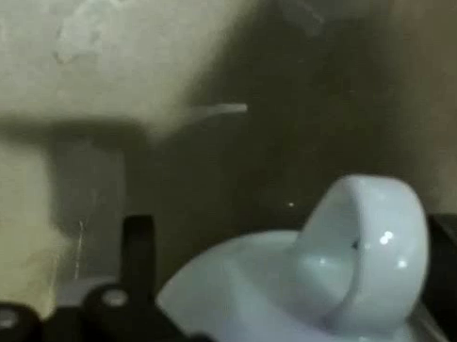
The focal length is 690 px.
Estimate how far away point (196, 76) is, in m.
0.173
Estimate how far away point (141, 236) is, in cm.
14.6
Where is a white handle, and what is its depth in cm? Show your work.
Pixel: (361, 300)
Opposite edges: (360, 175), (360, 333)
Apparent span = 333 - 175 = 158 px
Real span ≈ 3.1 cm
Depth = focal length × real span / apparent span = 690 × 3.1 / 158 = 13.5 cm
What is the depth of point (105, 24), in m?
0.167
